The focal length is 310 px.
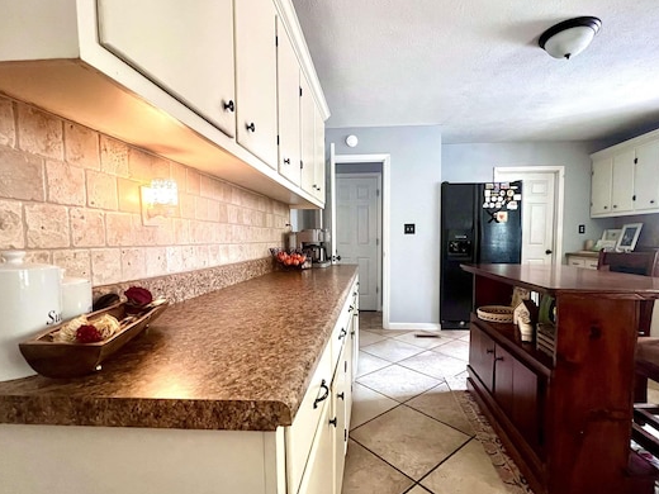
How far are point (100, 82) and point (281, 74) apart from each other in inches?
39.4

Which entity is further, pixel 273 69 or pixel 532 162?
pixel 532 162

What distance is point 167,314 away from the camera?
99cm

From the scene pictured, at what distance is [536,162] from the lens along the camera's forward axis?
422 centimetres

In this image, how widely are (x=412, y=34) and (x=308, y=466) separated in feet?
7.63

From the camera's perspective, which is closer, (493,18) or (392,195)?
(493,18)

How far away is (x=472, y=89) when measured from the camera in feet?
8.95

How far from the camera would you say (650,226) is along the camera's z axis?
11.5ft

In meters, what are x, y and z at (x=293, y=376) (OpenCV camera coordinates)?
(-0.05, 0.21, 0.49)

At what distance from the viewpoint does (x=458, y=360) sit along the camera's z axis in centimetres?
273

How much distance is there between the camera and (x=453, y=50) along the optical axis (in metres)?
2.15

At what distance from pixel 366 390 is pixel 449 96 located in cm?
263

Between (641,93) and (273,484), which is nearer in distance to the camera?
(273,484)

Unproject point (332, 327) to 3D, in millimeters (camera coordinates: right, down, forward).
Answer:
(13, 225, 863)

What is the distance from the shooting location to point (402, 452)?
154 centimetres

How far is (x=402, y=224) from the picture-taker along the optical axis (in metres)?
3.70

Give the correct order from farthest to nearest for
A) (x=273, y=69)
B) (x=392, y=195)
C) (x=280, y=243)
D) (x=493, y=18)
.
(x=392, y=195) > (x=280, y=243) > (x=493, y=18) > (x=273, y=69)

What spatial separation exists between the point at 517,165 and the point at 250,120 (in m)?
4.33

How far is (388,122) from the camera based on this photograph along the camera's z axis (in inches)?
140

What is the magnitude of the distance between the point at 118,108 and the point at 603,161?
5.17 metres

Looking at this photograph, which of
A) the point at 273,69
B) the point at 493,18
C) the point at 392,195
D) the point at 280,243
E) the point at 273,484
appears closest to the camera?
the point at 273,484

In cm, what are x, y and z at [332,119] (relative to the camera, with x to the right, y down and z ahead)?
(5, -138, 351)

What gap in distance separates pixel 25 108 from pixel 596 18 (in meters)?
2.65
